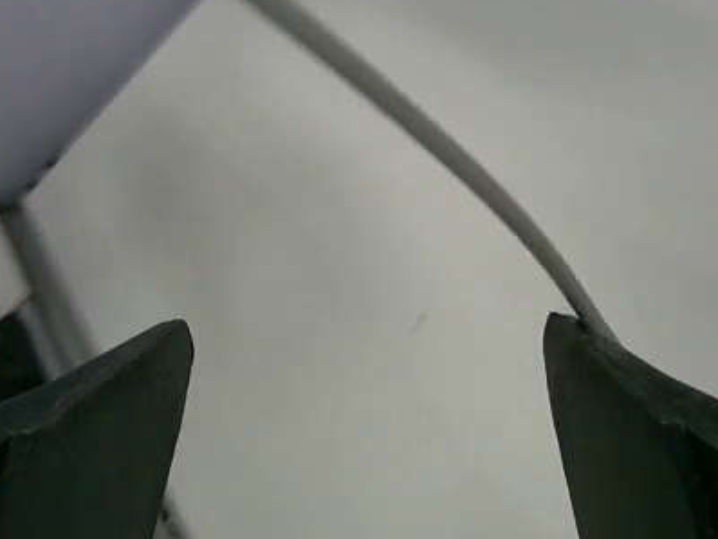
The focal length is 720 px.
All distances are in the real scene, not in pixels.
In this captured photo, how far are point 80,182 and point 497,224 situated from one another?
1.378ft

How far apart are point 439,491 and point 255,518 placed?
0.115m

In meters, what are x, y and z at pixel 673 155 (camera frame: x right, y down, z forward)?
(0.164, -0.059, 0.362)

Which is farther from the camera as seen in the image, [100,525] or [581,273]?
[581,273]

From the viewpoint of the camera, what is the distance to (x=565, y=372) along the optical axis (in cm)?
13.2

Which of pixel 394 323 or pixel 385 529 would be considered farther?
pixel 394 323

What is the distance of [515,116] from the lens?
0.426 m

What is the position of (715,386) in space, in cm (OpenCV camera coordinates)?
(15.8, 5.2, 30.9)

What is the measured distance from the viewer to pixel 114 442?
4.37 inches

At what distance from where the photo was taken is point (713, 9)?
0.383 m

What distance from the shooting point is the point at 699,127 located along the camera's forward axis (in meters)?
0.361

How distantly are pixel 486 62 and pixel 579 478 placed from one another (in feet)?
1.235

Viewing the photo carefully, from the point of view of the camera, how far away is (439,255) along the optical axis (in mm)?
415

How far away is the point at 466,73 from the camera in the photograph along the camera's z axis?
461mm

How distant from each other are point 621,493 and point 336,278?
354 millimetres

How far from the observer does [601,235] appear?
0.366m
